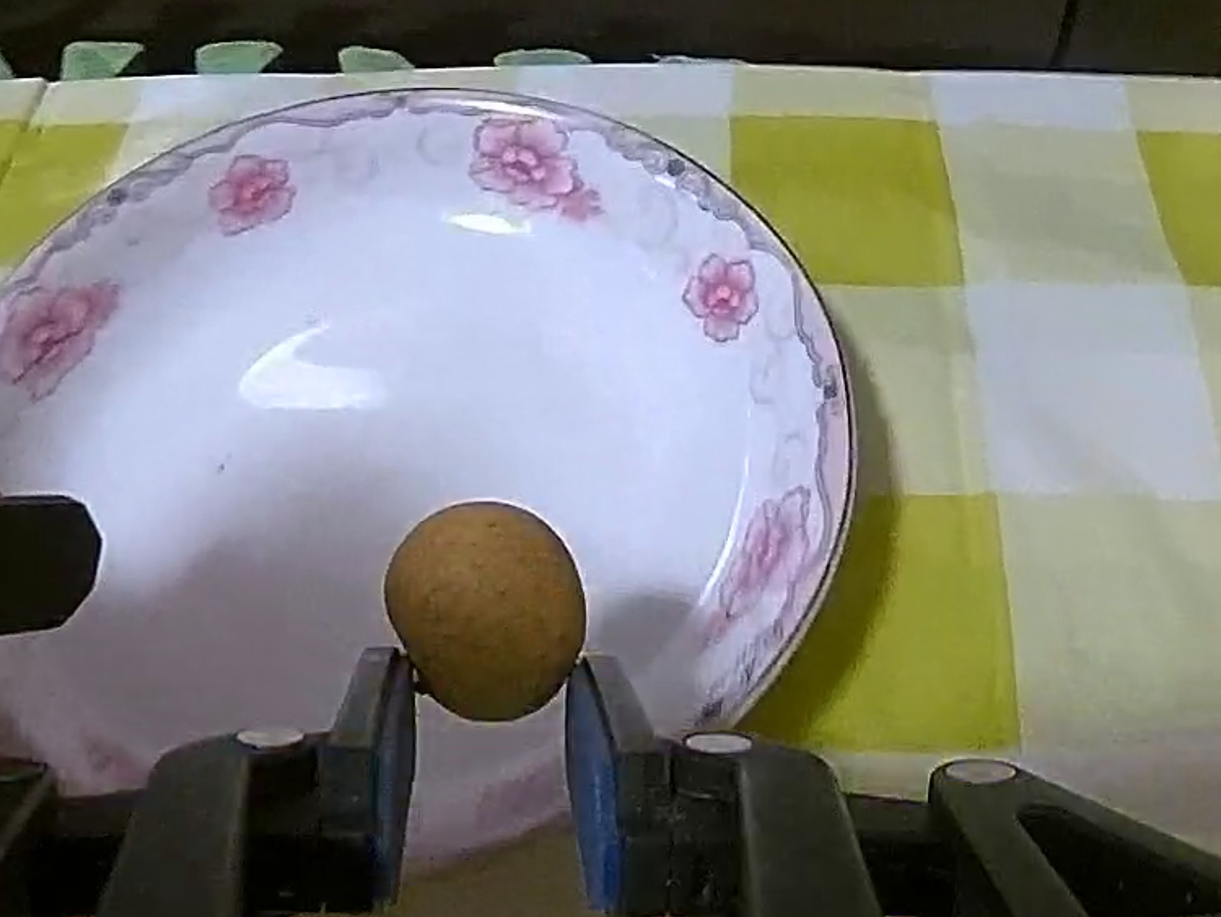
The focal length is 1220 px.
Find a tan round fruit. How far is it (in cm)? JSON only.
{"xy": [485, 582], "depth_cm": 14.2}
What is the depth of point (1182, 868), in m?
0.069
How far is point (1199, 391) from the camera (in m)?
0.242
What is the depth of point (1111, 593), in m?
0.218
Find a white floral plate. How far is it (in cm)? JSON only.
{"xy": [341, 318], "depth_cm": 27.4}
